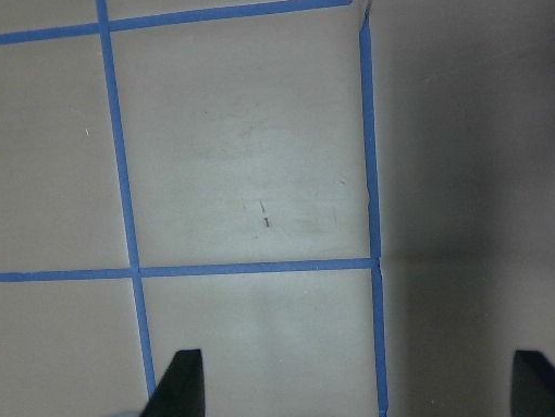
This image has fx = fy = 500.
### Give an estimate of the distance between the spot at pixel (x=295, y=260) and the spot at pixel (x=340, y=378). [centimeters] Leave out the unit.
12.6

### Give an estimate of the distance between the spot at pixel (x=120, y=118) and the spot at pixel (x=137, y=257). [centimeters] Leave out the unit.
13.8

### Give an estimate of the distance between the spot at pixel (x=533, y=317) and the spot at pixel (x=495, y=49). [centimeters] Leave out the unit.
24.3

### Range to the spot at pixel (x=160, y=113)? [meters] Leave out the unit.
0.482

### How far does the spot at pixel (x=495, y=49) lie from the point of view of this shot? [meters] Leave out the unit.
0.417

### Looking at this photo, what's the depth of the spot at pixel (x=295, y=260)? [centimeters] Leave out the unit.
48.4

